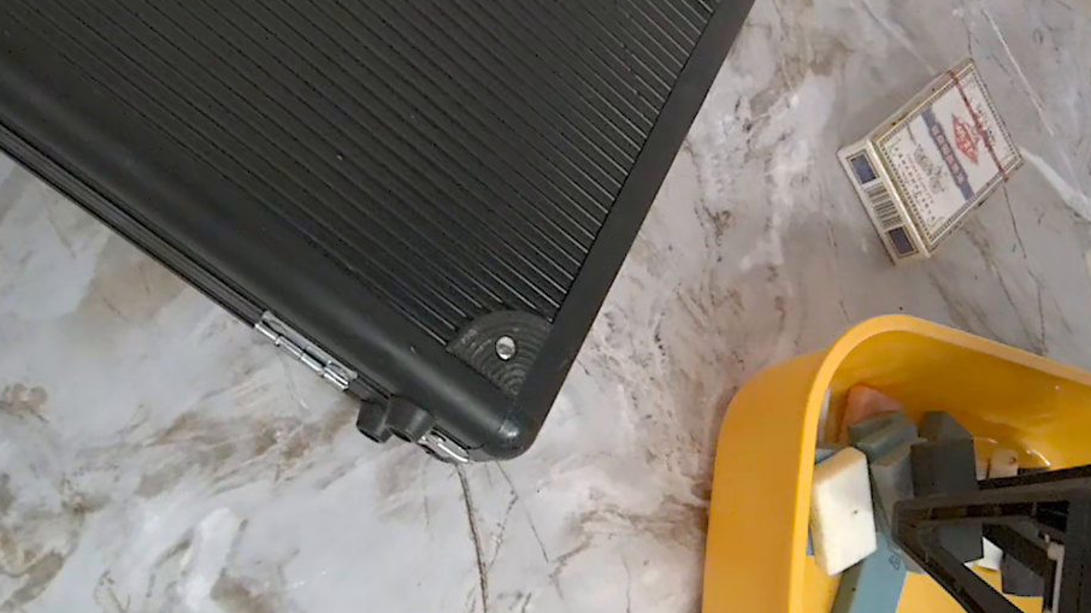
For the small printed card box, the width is 6 cm.
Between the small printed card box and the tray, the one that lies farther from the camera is the small printed card box.
